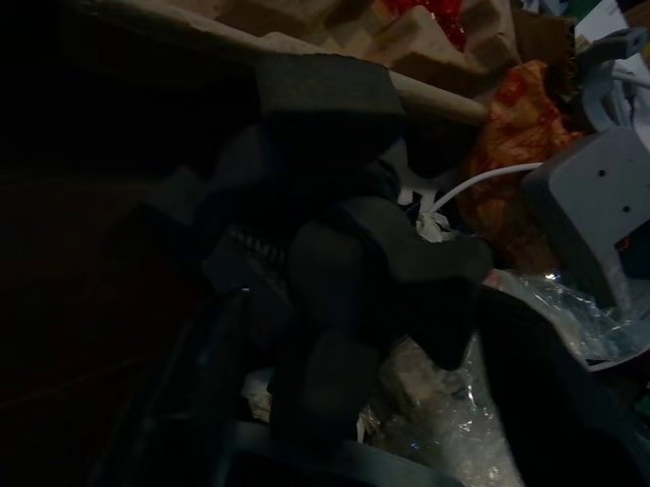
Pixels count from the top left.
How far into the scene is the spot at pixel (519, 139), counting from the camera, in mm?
Roughly 206 millimeters.
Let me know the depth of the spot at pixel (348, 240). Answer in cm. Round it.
Roughly 12 centimeters.
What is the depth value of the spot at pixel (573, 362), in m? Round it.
Roughly 0.07 meters.
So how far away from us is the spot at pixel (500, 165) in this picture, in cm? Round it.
Roughly 21 centimeters.
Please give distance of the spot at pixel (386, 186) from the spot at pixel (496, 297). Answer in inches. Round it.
Roughly 2 inches.
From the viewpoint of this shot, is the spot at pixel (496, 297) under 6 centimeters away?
No.
